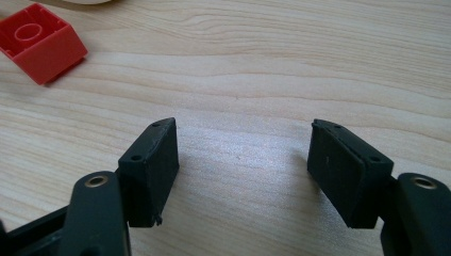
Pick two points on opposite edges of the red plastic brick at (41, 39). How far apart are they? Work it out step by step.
Physical span ≈ 3.1 cm
Edges: (18, 65), (61, 18)
Span in pixels = sqrt((61 - 18)^2 + (65 - 18)^2) = 64 px
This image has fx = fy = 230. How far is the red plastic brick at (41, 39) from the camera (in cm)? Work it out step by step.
Distance from the camera = focal length * physical span / span in pixels = 230 * 3.1 / 64 = 11.1 cm
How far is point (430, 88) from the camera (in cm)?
13.0
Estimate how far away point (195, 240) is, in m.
0.091
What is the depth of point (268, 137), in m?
0.113
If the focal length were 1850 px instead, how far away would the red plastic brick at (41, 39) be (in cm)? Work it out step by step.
Distance from the camera = focal length * physical span / span in pixels = 1850 * 3.1 / 64 = 89.6 cm
